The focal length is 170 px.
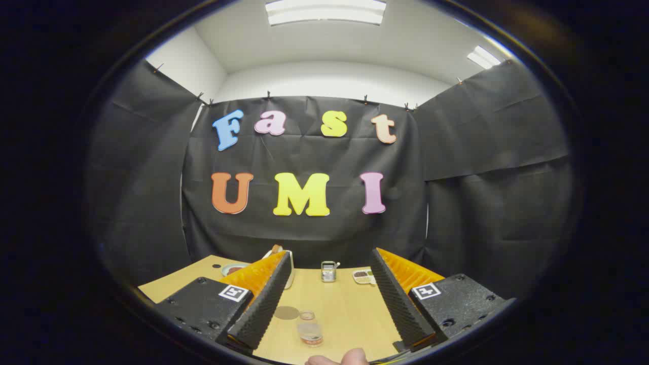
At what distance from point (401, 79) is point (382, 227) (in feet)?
6.081

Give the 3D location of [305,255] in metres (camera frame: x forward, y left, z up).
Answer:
(0.898, 0.139, -0.446)

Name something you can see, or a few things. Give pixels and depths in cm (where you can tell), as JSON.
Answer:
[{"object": "round brown coaster", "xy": [287, 313]}, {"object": "small dish", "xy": [363, 276], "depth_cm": 70.5}, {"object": "wooden table", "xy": [350, 304], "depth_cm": 47.7}, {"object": "small clear bottle", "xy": [310, 329]}, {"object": "plate", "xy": [233, 268]}, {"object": "white container", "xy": [291, 277]}]

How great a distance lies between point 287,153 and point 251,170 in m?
0.273

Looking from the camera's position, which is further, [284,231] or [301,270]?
[284,231]

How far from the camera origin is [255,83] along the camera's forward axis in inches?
52.09

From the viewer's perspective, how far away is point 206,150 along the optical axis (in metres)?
1.026

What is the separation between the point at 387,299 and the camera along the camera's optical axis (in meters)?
0.089

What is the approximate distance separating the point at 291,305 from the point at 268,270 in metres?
0.562

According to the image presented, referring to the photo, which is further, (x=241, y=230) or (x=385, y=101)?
(x=385, y=101)

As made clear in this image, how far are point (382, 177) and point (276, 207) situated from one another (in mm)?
691

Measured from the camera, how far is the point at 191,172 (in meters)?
0.964

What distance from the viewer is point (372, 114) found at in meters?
1.154

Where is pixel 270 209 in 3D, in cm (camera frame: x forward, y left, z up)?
(95.3, 35.3, -14.0)

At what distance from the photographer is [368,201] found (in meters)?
0.987

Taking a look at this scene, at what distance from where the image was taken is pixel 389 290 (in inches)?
3.53

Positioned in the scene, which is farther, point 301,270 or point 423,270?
point 301,270

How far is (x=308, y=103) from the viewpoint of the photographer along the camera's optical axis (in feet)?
3.810
